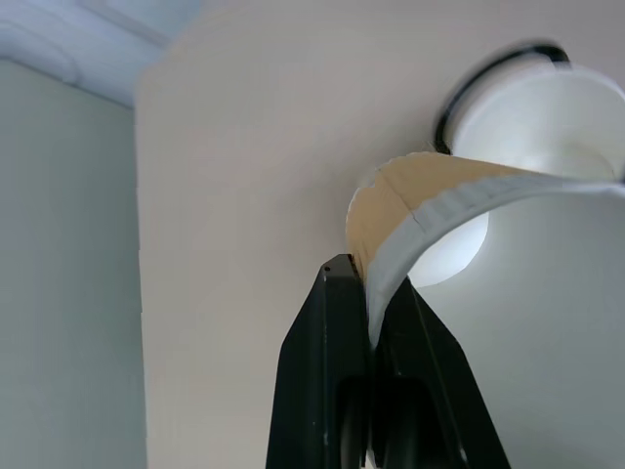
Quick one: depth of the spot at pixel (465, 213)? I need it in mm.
The camera is separated from the spot at pixel (465, 213) by 63 mm.
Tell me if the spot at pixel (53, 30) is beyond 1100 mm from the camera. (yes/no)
No
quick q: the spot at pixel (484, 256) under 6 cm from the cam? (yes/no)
No
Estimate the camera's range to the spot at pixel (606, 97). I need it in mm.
The z-distance from the camera to the spot at pixel (606, 97) is 173 mm.
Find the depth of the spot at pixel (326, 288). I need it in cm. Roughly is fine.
The spot at pixel (326, 288) is at a depth of 7 cm.
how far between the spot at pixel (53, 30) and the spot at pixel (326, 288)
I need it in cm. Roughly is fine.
The segment joining the spot at pixel (53, 30) and the spot at pixel (326, 288) has a length of 81 cm.
